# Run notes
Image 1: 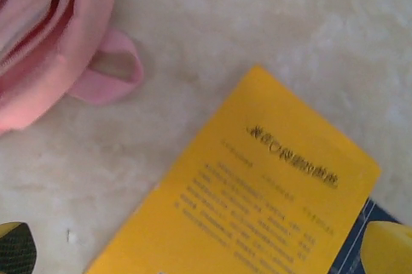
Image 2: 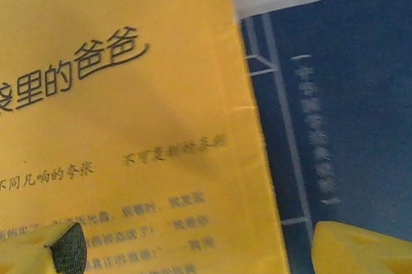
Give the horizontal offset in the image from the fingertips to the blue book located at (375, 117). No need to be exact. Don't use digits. six centimetres to the right
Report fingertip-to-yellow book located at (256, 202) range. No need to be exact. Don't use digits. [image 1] seventeen centimetres
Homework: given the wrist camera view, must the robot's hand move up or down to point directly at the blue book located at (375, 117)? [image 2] up
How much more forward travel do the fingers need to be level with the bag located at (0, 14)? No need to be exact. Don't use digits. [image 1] twelve centimetres
